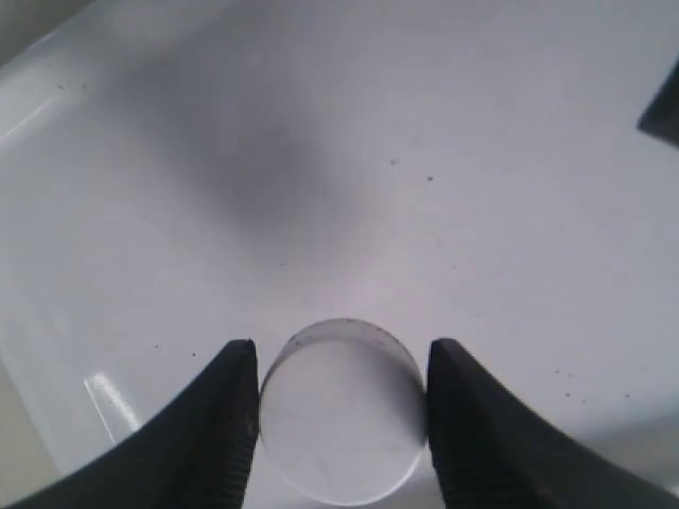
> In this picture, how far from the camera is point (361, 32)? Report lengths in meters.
around 0.147 m
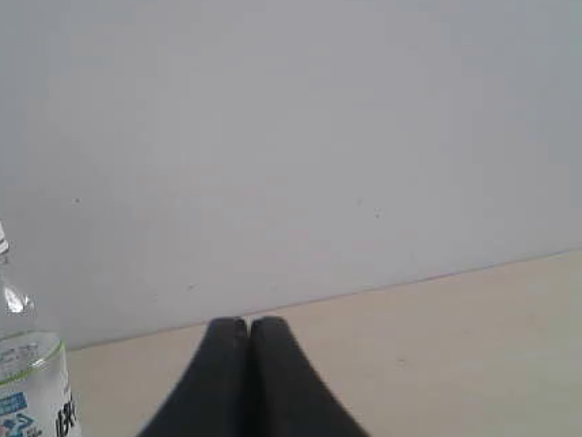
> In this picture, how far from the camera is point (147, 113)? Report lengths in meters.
around 0.630 m
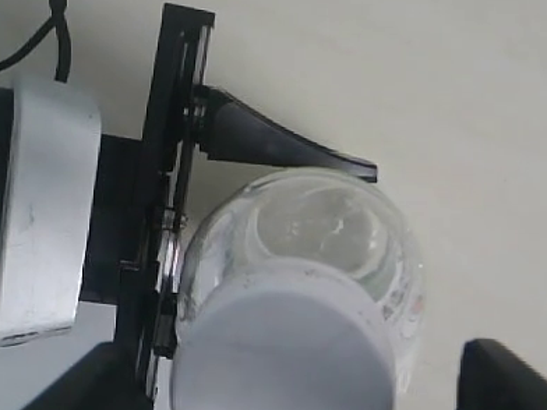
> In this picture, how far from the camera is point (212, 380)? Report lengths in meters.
around 0.115 m
